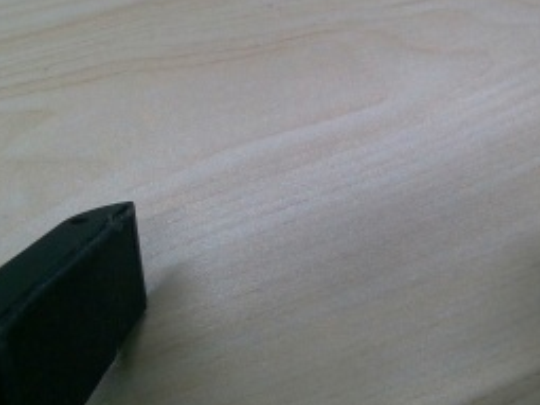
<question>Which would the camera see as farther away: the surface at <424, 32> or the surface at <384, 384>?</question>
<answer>surface at <424, 32></answer>
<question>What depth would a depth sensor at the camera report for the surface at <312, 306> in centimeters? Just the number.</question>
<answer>9.5</answer>
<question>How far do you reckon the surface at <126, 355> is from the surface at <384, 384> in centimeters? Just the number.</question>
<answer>5.1</answer>
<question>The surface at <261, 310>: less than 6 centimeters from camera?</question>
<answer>no</answer>
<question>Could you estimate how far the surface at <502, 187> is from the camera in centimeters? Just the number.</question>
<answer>10.1</answer>
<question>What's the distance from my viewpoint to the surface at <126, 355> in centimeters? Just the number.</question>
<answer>9.5</answer>
